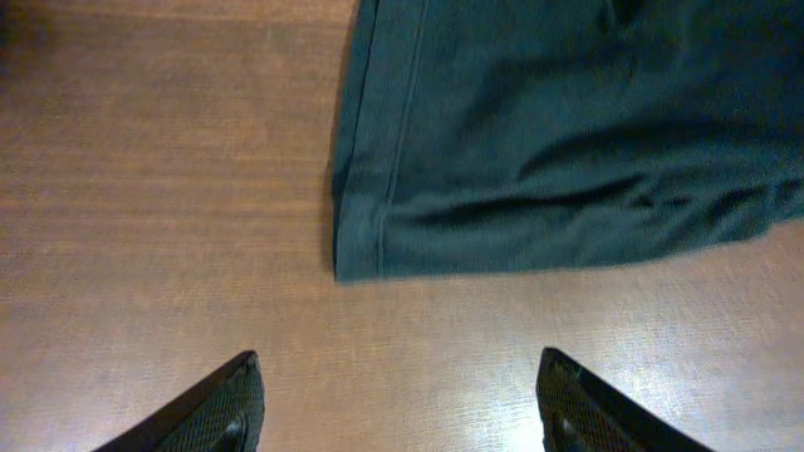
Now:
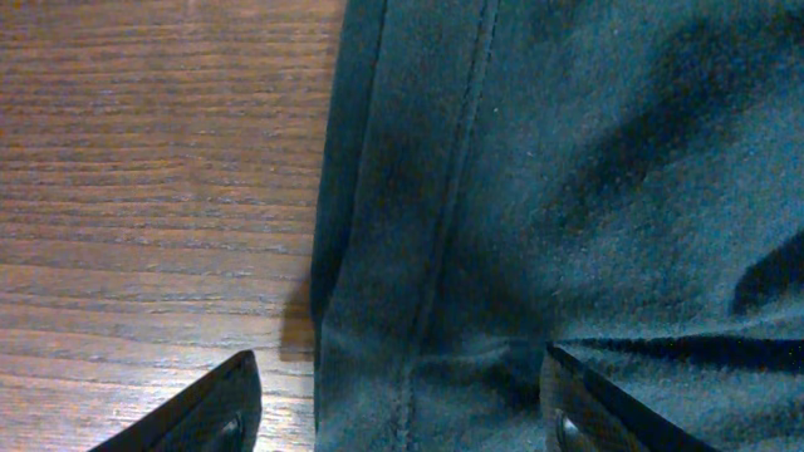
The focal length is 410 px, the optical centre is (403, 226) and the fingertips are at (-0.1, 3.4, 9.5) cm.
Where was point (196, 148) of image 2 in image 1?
[269, 111]
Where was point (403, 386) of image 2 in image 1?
[382, 222]
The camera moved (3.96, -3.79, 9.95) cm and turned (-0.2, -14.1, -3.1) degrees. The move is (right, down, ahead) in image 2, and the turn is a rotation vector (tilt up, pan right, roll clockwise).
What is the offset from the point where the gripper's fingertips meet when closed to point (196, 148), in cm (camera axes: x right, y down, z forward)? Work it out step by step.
Match in image 1: (269, 111)
Lens distortion: small
Corrected for the turn = (269, 111) rotated by (0.2, 14.1, 3.1) degrees = (380, 111)
Disparity in x = 380 − 196 = 184 px
Pixels from centre = 380 − 403 = -23 px
Depth = (focal length × move right − pixels from centre × move ahead) / disparity = (410 × 3.96 − (-23) × 9.95) / 184 = (1623.6 − (-228.85)) / 184 = 1852.45 / 184 = 10.1 cm
Right of the camera = (x − centre x) × depth / focal length = (196 − 403) × 10.1 / 410 = -5.1 cm
Down from the camera = (y − centre y) × depth / focal length = (148 − 226) × 10.1 / 410 = -1.9 cm
Offset = (right, down, depth) − fingertips = (-5.1, -1.9, 10.1) − (-0.1, 3.4, 9.5) = (-5.0, -5.3, 0.6) cm
Between the fingers? no
